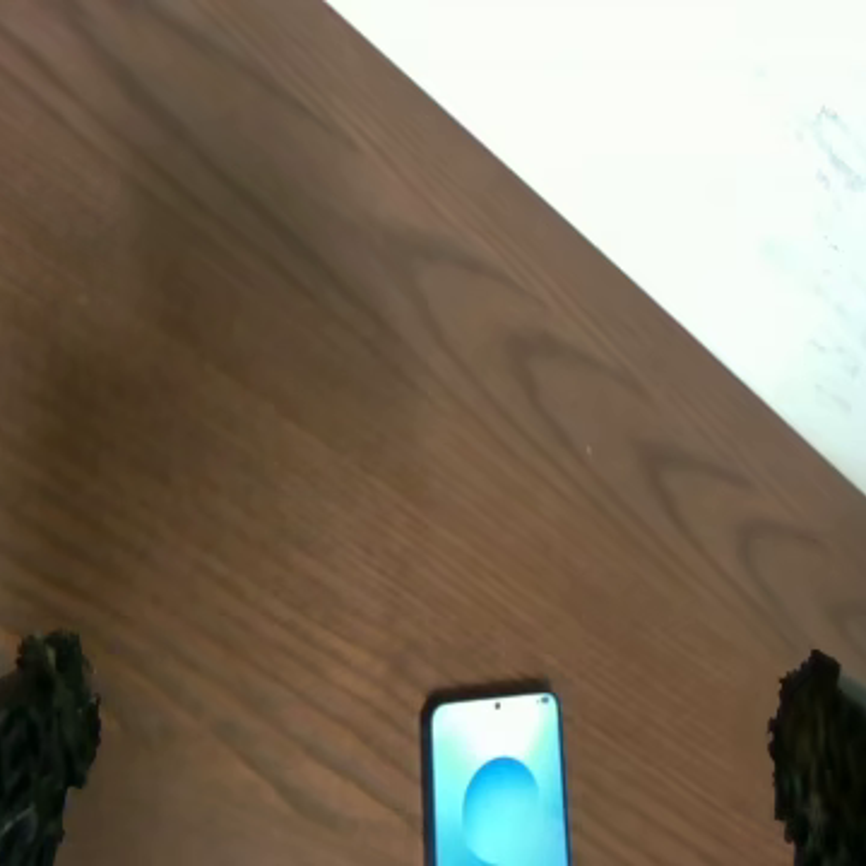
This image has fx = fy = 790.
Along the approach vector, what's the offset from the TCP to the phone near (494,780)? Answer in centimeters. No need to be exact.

18cm.

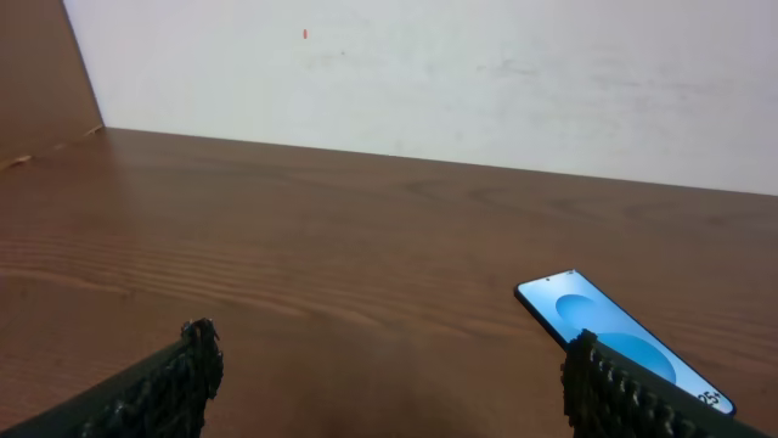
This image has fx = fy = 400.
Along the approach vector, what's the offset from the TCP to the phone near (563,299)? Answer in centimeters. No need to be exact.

21cm.

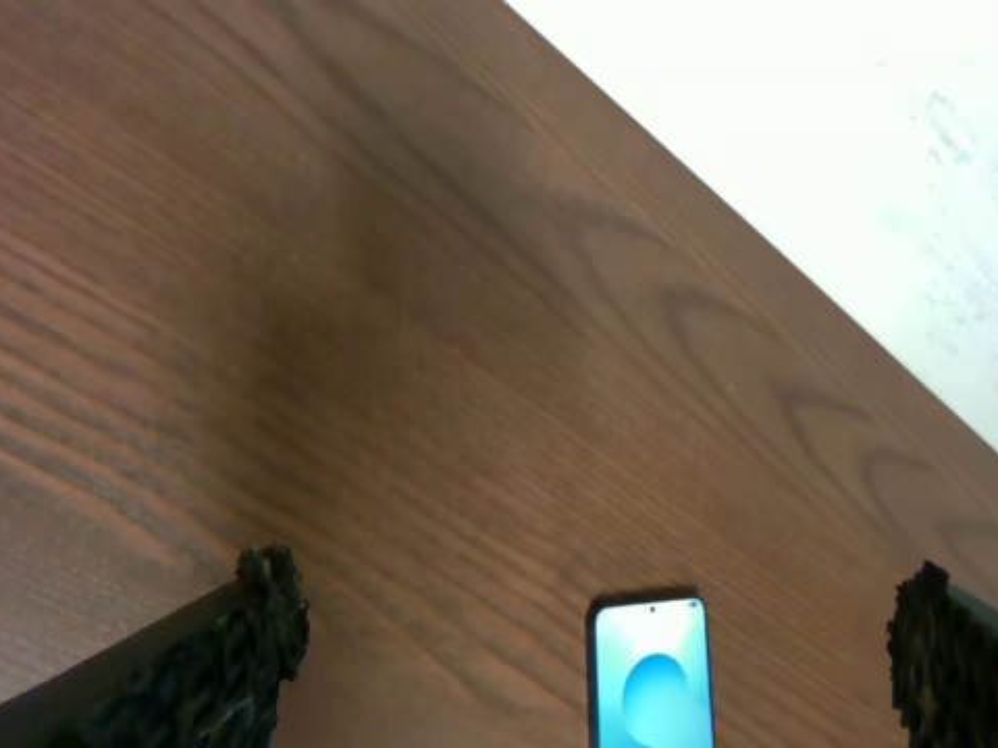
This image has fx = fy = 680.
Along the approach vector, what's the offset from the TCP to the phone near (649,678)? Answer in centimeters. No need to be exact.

18cm.

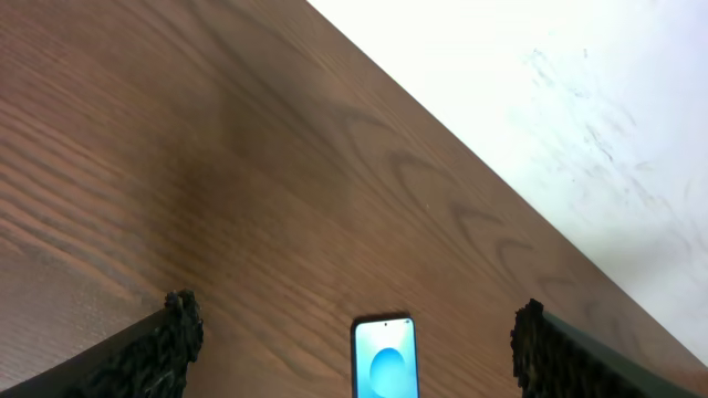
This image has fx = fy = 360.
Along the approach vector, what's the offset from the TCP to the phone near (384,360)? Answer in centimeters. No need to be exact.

18cm.

